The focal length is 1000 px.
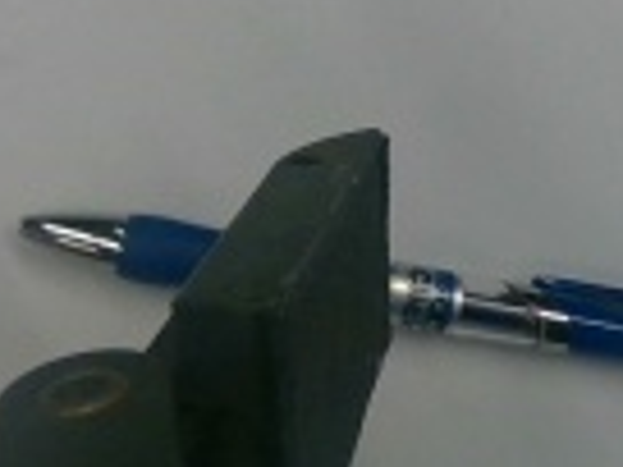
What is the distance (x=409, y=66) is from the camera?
19.9 cm

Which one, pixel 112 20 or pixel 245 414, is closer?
pixel 245 414

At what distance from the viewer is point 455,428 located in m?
0.188

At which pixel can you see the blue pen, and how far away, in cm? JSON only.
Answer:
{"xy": [506, 304], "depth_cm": 18.5}

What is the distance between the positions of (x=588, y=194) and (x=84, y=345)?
0.323ft

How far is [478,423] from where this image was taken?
0.189 meters

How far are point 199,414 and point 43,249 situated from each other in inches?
4.56

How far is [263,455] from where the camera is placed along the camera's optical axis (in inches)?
2.92

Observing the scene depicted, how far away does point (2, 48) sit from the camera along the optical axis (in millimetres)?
189

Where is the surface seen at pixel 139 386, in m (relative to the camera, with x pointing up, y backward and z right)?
(-0.010, -0.073, -0.011)

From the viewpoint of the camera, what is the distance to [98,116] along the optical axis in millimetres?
189

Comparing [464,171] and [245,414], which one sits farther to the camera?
[464,171]

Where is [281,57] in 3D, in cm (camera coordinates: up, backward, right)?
(3.4, -19.6, -0.5)

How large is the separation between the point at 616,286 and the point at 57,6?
0.119 metres

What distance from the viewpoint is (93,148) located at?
7.41 inches

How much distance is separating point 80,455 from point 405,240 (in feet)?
0.426

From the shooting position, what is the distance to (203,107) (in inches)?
7.56
